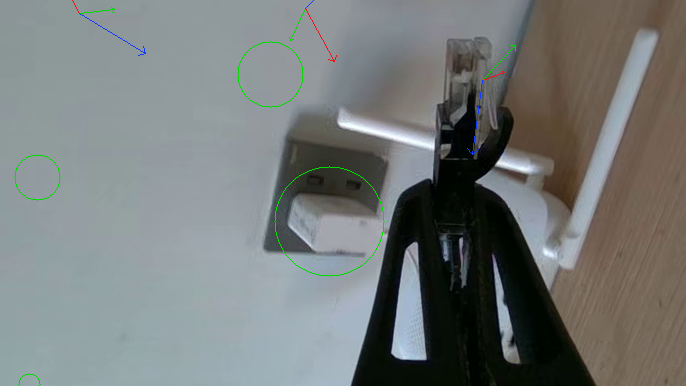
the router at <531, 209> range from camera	38.3 centimeters
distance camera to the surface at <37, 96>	33.2 centimeters
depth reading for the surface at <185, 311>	40.7 centimeters
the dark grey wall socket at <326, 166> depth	40.4 centimeters
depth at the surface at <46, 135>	33.8 centimeters
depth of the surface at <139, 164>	36.2 centimeters
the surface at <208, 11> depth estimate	35.2 centimeters
